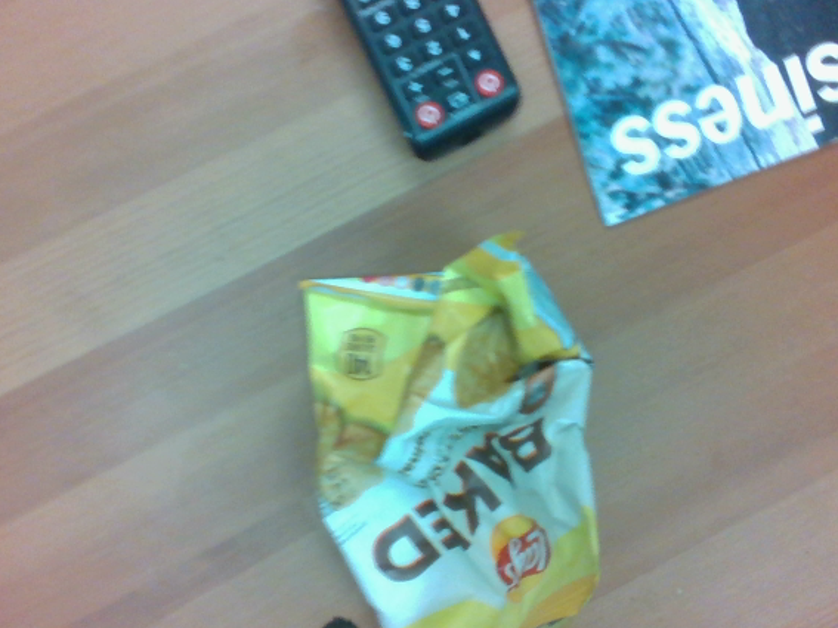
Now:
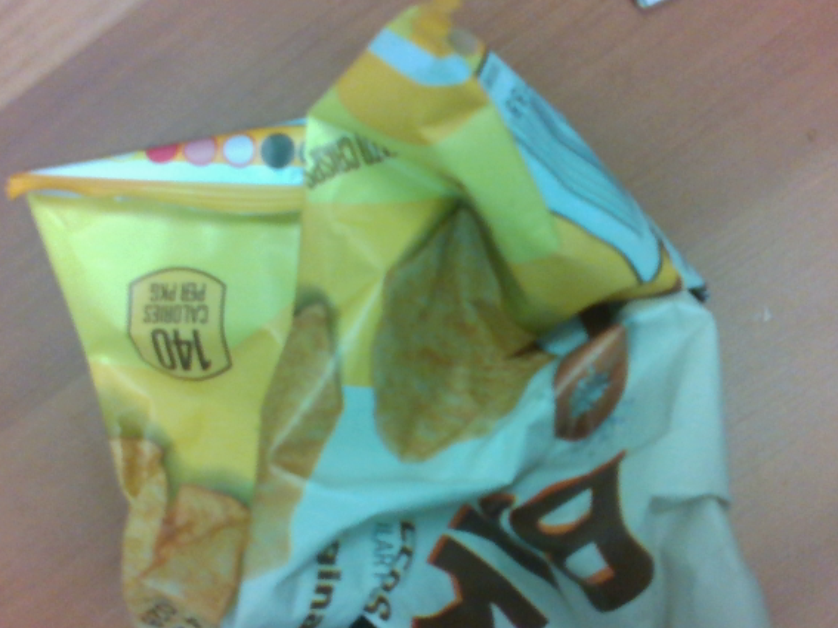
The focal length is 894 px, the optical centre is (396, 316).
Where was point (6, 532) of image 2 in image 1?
[293, 455]
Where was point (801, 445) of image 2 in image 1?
[673, 470]
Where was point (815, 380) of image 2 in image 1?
[680, 438]
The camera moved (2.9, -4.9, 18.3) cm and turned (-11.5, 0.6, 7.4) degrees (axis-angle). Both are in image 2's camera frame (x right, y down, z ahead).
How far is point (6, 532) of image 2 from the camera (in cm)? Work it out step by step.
Same point in image 1: (293, 455)
Lens distortion: small
Corrected for the turn = (293, 455) rotated by (11.5, -0.6, -7.4) degrees = (292, 288)
Shift in x = 292 − 6 = 286 px
Pixels from centre = 292 − 396 = -104 px
Depth = (focal length × move right − pixels from centre × move ahead) ÷ shift = (894 × 2.9 − (-104) × 18.3) ÷ 286 = (2592.6 − (-1903.2)) ÷ 286 = 4495.8 ÷ 286 = 15.7 cm
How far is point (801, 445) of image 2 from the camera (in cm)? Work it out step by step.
Same point in image 1: (673, 470)
Lens distortion: small
Corrected for the turn = (673, 470) rotated by (11.5, -0.6, -7.4) degrees = (666, 254)
Shift in y = 254 − 445 = -191 px
Pixels from centre = 254 − 316 = -62 px
Depth = (focal length × move down − pixels from centre × move ahead) ÷ shift = (894 × (-4.9) − (-62) × 18.3) ÷ (-191) = (-4380.6 − (-1134.6)) ÷ (-191) = -3246 ÷ (-191) = 17.0 cm
